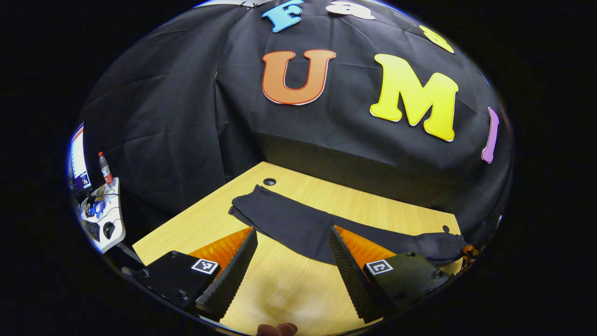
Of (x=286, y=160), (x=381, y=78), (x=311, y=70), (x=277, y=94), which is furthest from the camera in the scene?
(x=286, y=160)

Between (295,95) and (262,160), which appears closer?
(295,95)

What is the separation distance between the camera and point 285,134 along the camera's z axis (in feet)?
2.00

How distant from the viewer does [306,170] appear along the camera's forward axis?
710 mm

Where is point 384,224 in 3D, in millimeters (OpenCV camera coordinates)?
(326, 227, 460)

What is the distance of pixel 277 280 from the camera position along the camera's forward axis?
25.5 cm

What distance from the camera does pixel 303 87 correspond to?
492 mm

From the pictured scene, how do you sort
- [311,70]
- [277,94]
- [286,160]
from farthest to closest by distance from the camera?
[286,160] > [277,94] > [311,70]

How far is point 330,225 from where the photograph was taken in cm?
43.9

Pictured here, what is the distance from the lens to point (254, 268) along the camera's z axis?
11.13 inches

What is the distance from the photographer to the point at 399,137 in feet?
1.40

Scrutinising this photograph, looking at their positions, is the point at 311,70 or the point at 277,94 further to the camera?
the point at 277,94

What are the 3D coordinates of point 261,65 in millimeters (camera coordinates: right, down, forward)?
(-162, -543, 505)

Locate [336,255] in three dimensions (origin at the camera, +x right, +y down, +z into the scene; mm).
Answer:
(36, 89, 114)

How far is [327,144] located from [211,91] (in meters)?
0.70

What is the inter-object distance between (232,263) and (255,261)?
299 millimetres

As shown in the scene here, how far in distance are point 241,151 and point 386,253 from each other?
32.50 inches

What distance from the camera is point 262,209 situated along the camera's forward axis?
0.47 meters

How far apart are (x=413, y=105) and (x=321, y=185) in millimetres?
543

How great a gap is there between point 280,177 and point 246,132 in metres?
0.32

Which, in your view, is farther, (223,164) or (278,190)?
(223,164)

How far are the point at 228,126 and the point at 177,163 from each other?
0.37 meters

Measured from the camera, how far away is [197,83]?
52.6 centimetres
